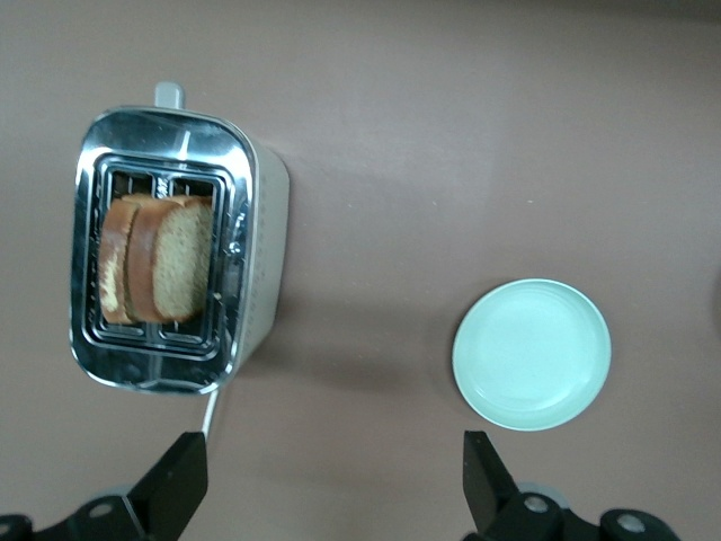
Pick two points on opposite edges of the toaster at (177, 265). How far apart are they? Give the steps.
Physical size ≈ 24.4 cm
Edge pixels: (172, 392), (185, 110)
Size in the image = √((185 − 172)² + (392 − 110)²) = 282 px
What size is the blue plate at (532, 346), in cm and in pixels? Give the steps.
Physical size ≈ 20.0 cm
Edge pixels: (453, 354), (611, 354)
Size in the image = 611 − 453 = 158 px
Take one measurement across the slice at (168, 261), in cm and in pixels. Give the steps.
Physical size ≈ 10.1 cm
Edge pixels: (165, 321), (172, 197)
Size in the image = √((172 − 165)² + (321 − 197)²) = 124 px
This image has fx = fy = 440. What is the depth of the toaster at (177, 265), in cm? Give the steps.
Depth = focal length × physical size / size in the image = 440 × 24.4 / 282 = 38.1 cm
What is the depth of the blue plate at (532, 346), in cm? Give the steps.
Depth = focal length × physical size / size in the image = 440 × 20.0 / 158 = 55.7 cm
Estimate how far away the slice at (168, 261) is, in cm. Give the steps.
Depth = focal length × physical size / size in the image = 440 × 10.1 / 124 = 35.8 cm
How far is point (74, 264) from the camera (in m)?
0.368
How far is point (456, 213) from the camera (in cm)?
54.7
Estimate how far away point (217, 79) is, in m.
0.526
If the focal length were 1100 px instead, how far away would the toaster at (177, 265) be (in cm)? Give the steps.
Depth = focal length × physical size / size in the image = 1100 × 24.4 / 282 = 95.2 cm
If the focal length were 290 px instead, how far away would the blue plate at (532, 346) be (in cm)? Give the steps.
Depth = focal length × physical size / size in the image = 290 × 20.0 / 158 = 36.7 cm
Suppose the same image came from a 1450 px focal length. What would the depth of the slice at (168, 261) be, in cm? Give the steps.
Depth = focal length × physical size / size in the image = 1450 × 10.1 / 124 = 118.1 cm
